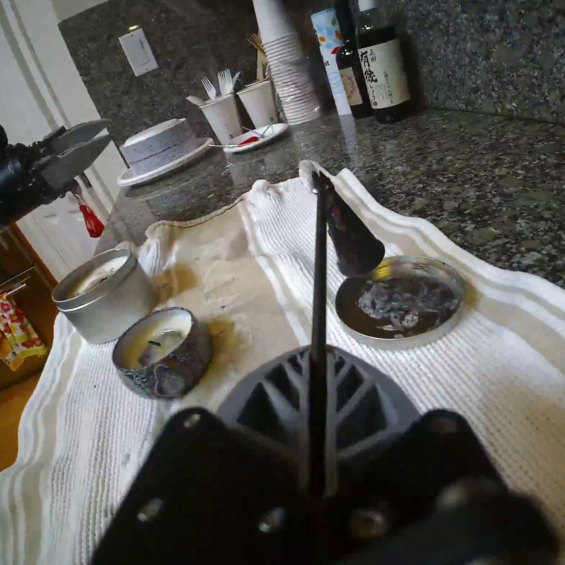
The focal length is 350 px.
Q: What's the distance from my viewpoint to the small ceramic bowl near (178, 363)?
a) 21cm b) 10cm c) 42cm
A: a
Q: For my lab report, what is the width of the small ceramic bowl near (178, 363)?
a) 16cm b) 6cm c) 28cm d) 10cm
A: b
